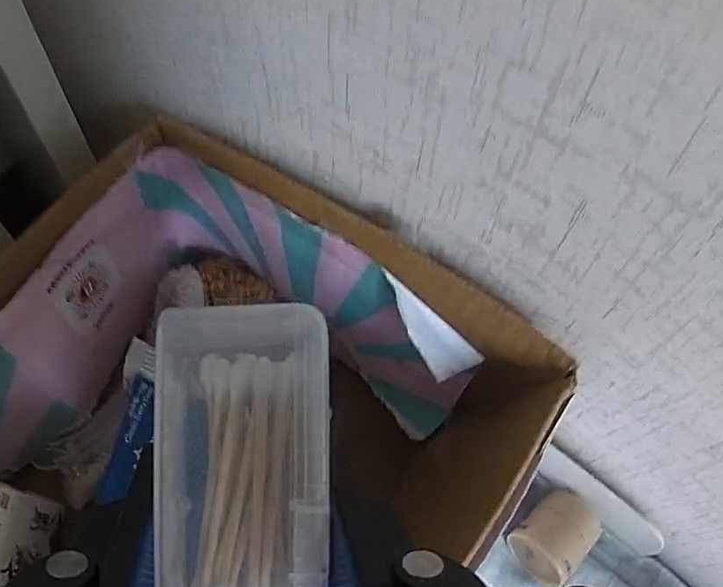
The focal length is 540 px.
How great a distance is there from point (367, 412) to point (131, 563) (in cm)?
16.4

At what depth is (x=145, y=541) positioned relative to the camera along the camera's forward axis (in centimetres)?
7.5

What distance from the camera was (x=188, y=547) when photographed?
3.38 inches

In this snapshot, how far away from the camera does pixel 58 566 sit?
0.205 ft

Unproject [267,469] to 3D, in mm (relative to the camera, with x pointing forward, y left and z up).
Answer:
(97, 17, -33)

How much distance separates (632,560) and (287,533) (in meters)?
0.21

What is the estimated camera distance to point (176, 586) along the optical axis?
82 mm

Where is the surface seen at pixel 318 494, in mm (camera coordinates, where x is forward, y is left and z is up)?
(94, 7, -37)

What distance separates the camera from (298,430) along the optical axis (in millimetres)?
102

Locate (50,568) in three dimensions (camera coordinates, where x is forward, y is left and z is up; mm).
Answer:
(61, 43, -40)

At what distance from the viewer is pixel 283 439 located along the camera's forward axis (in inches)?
3.97

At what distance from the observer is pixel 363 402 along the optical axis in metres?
0.23

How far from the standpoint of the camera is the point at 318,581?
3.41 inches

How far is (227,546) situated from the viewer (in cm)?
8.8
